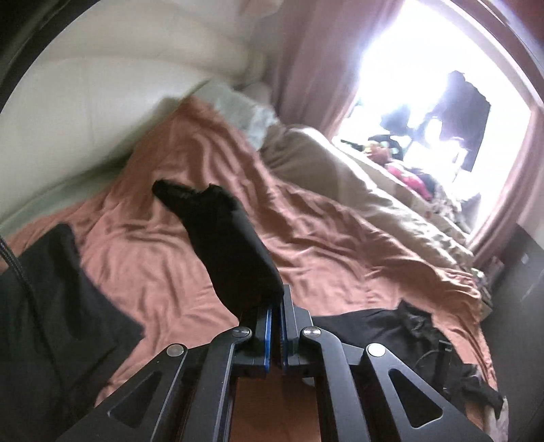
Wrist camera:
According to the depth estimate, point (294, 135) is 33.5 in from the camera.
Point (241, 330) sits 3.0 in from the camera.
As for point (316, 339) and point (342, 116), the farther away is point (342, 116).
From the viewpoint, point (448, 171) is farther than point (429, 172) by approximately 13.3 in.
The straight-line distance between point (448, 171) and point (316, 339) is 104.1 in.
